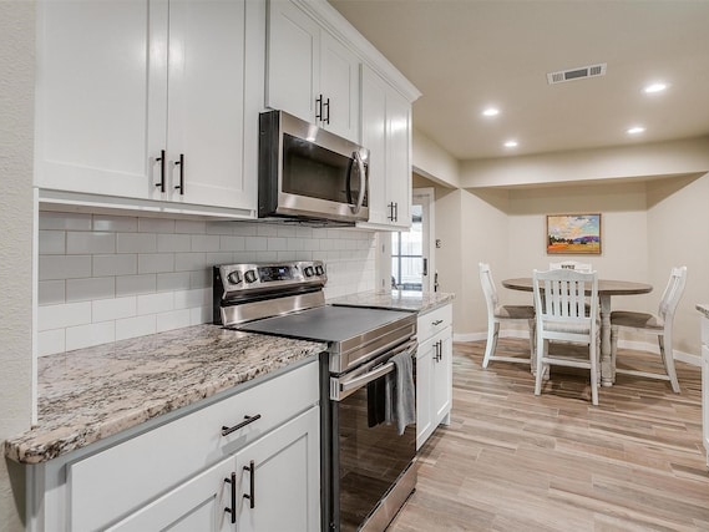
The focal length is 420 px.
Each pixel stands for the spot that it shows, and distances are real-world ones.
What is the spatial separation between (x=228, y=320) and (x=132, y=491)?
36.6 inches

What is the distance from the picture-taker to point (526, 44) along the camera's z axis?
2.43m

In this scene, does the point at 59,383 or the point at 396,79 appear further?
the point at 396,79

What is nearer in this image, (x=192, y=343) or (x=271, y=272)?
(x=192, y=343)

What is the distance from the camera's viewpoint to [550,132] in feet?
13.8

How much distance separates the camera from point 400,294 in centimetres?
290

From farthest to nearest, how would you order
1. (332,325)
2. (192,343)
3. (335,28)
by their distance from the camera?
(335,28)
(332,325)
(192,343)

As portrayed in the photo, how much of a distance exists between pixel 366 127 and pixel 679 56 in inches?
78.2

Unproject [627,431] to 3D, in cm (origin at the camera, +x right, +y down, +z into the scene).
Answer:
(186, 113, 284)

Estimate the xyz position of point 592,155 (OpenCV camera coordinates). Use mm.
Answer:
(2746, -1279, 4814)

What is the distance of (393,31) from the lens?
2.33 meters

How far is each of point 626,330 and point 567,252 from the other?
119 centimetres

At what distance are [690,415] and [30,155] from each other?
407cm

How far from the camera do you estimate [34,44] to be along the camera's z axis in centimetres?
79

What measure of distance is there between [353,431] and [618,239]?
16.7ft

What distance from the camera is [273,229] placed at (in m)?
2.19

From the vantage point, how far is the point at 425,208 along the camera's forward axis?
5711mm

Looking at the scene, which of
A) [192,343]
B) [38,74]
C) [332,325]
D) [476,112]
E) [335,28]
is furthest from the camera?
[476,112]

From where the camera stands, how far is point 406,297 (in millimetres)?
2787

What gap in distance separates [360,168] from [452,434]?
73.5 inches

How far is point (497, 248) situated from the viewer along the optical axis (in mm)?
5858

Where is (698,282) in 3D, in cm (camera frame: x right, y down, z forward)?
(362, 17, 436)

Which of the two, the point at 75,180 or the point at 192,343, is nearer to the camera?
the point at 75,180
